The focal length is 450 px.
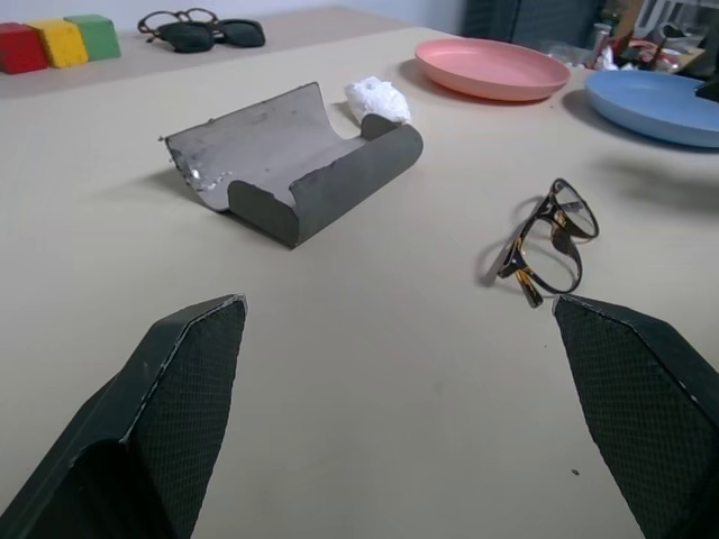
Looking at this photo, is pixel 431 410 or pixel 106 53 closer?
pixel 431 410

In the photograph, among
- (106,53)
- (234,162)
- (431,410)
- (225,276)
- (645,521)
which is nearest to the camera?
(645,521)

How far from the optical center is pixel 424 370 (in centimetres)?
19.9

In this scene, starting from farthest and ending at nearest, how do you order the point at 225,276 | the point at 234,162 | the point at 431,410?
the point at 234,162, the point at 225,276, the point at 431,410

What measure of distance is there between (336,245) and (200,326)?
19.2 centimetres

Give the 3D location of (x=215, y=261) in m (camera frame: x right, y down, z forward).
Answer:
(-0.081, -0.007, 0.248)

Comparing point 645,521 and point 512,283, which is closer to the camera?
point 645,521

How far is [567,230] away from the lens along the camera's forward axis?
0.934 feet

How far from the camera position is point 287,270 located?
0.247m

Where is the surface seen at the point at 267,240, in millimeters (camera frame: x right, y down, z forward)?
(-55, -19, 266)

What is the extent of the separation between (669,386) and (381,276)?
0.613ft

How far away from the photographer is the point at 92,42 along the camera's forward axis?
1.681ft

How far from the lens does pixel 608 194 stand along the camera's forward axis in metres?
0.341

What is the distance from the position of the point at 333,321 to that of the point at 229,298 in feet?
0.417

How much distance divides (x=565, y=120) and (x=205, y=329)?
1.626 feet

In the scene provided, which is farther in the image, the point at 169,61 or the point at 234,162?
the point at 169,61

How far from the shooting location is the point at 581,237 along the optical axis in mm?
284

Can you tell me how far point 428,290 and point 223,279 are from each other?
111 millimetres

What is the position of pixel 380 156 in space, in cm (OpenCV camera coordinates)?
(1.4, -8.1, 30.8)

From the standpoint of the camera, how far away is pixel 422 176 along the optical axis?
34.5 cm

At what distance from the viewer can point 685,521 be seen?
62mm

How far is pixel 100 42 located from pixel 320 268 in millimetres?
477

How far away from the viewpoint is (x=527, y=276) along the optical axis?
254 millimetres
